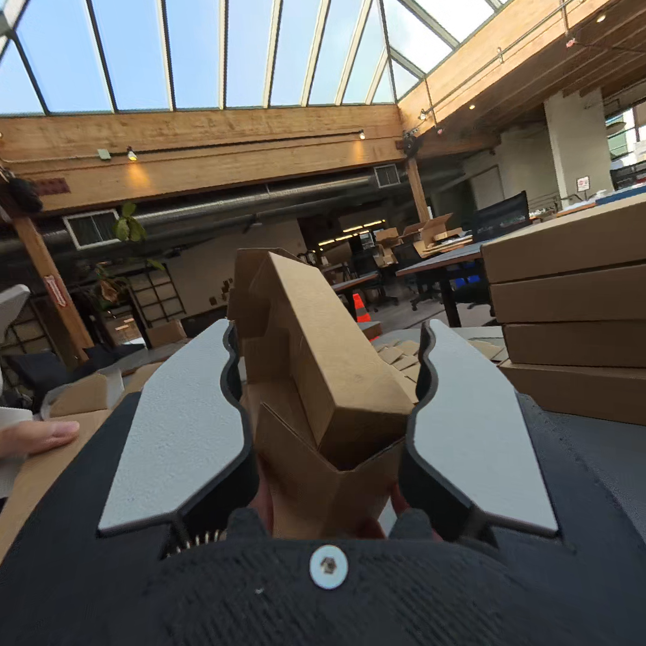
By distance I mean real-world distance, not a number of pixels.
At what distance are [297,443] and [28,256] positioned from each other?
638.2 cm

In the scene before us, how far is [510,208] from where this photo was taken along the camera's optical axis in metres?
2.429

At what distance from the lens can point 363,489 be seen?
128 millimetres

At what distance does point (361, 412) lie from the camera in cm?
12.1

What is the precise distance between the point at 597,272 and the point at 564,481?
10.53 inches

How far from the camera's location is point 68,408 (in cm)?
26.9

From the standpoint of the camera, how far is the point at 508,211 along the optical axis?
96.07 inches

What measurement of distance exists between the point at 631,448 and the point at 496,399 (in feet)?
0.817

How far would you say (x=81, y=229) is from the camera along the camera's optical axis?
4.976 m

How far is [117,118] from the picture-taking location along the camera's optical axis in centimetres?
504.1

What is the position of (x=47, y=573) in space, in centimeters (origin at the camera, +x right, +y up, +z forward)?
(-4.4, -4.0, 5.1)

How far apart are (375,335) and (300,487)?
752mm

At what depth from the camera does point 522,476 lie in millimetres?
64

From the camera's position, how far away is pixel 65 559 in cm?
5.3

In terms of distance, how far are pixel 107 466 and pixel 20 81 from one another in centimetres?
640.0

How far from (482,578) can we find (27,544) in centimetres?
7.5

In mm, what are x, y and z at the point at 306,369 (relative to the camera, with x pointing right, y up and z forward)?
(-7, -22, 152)

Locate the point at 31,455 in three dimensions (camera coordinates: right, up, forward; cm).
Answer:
(-17.4, -8.0, 19.6)
